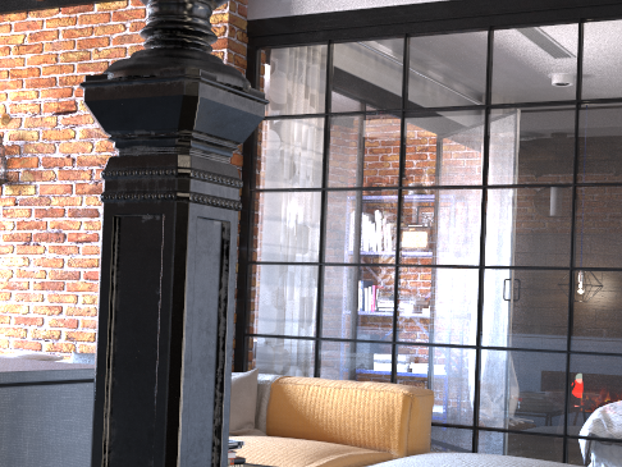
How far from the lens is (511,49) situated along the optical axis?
17.4ft

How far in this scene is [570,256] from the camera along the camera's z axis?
16.6 feet

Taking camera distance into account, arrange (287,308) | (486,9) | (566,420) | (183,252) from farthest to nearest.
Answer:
1. (287,308)
2. (486,9)
3. (566,420)
4. (183,252)

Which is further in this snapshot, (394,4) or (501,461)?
(394,4)

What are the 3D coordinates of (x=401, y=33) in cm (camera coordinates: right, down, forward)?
(44, -97, 557)

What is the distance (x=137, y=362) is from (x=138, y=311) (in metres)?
0.07

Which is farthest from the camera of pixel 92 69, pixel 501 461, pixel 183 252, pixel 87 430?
pixel 92 69

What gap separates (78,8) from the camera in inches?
248

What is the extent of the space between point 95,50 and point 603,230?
2.91m

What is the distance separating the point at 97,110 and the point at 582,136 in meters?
3.81

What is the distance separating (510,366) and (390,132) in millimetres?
1280

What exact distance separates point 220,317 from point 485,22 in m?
3.99

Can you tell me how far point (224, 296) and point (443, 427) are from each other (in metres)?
3.82

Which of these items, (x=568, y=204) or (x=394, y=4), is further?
(x=394, y=4)

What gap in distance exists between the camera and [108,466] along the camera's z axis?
1586 millimetres

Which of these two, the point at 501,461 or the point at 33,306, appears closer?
the point at 501,461

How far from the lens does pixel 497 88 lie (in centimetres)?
531

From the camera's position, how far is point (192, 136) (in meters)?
1.57

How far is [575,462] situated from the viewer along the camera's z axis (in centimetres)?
499

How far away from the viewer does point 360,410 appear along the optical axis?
4881mm

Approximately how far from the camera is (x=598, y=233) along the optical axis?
198 inches

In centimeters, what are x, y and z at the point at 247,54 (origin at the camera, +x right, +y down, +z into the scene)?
(-33, -93, 598)

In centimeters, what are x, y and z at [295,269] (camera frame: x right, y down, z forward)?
(-8, 18, 575)
